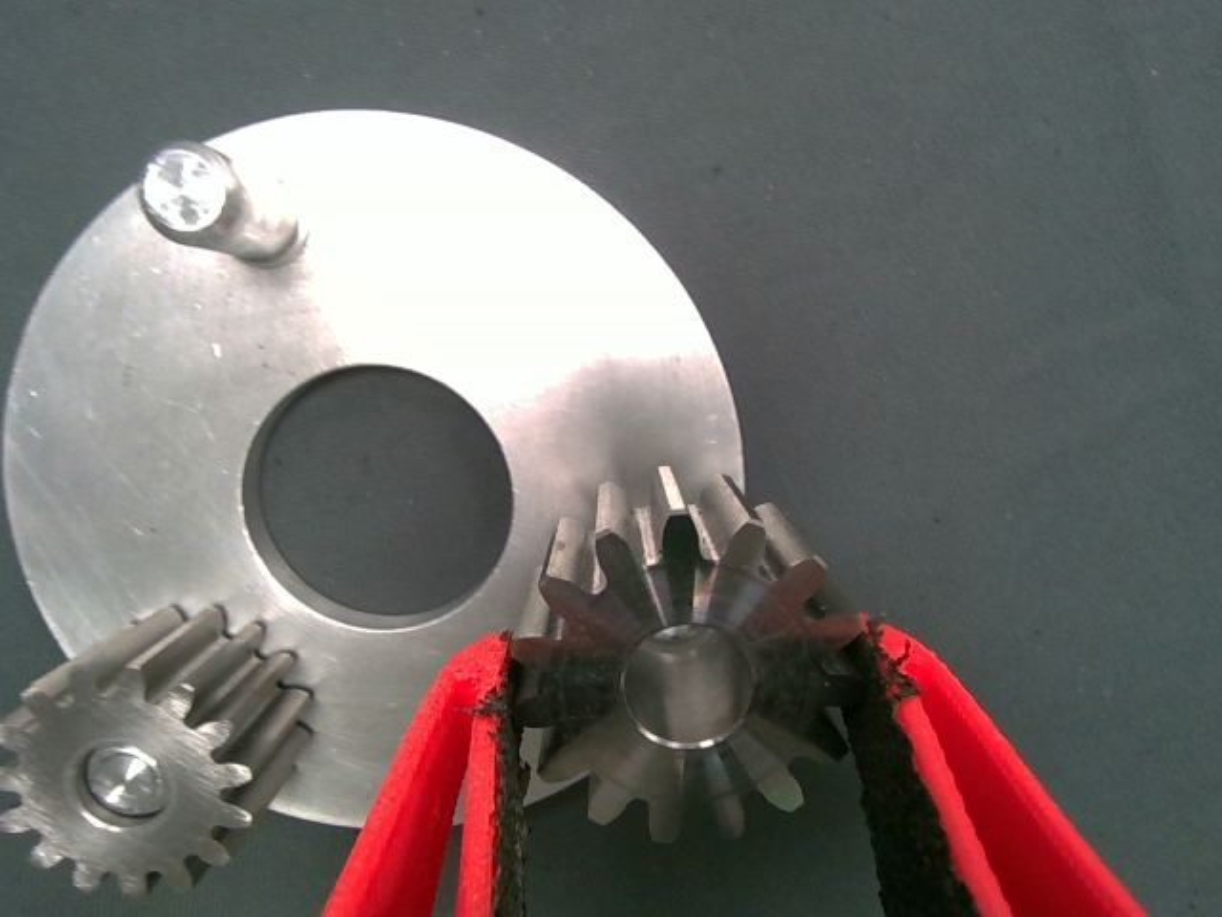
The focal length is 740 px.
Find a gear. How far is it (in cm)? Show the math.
Pixel: (673, 661)
Opposite edges: (521, 622), (858, 694)
Span in the image = sqrt((858 - 521)^2 + (694 - 622)^2) = 345 px
Actual span: about 4.0 cm
Distance = focal length * actual span / span in the image = 740 * 4.0 / 345 = 8.6 cm
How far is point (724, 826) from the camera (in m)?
0.090
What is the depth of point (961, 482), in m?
0.148
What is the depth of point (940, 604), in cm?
15.2
